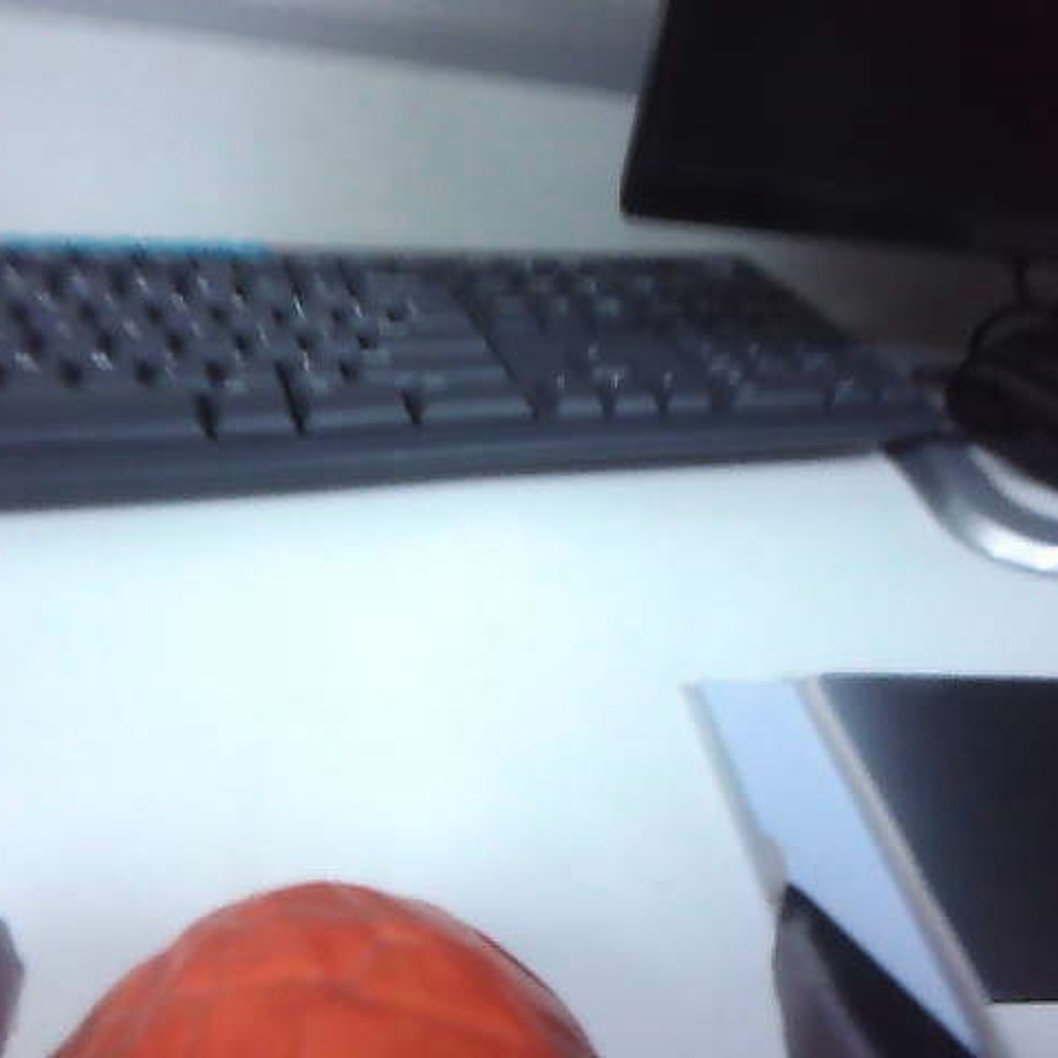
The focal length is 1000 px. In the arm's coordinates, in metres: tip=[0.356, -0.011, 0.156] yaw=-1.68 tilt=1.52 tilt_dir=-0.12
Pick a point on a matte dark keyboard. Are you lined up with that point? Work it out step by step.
Matte dark keyboard: at (289, 366)
Where the gripper would land if lowered vertically: (378, 979)
Gap right in the picture: about -0.043 m
Gap up in the picture: about 0.213 m
Picture right, in the arm's axes = (cos(yaw), sin(yaw)) = (cos(-1.68), sin(-1.68)) = (-0.109, -0.994)
Picture up, in the arm's axes = (-sin(yaw), cos(yaw)) = (0.994, -0.109)
Move = gap right * picture right + gap up * picture up = -0.043 * (-0.109, -0.994) + 0.213 * (0.994, -0.109) = (0.216, 0.020) m
Goal = tip + move = (0.356, -0.011) + (0.216, 0.020) = (0.572, 0.009) m
Length of the move = sqrt(0.216^2 + 0.020^2) = 0.217 m
Lined up (within 0.02 m)? 0.217 >= 0.02, so no
